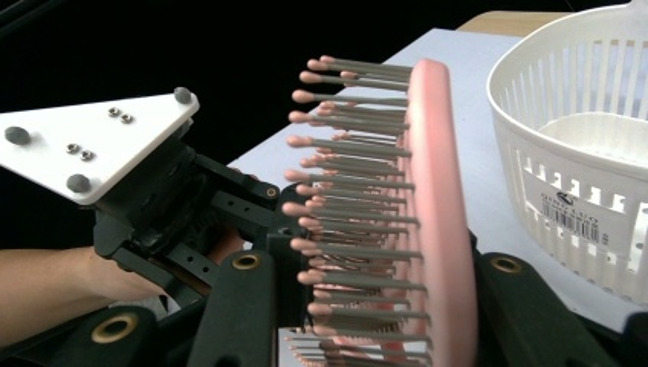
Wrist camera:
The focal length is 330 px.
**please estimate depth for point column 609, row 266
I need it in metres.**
0.163

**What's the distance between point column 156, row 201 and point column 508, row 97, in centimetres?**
21.3

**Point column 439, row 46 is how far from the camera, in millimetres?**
459

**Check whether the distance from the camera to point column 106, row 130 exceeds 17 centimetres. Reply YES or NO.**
NO.

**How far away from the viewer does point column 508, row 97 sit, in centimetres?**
20.7

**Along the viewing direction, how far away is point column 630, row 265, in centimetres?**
15.1

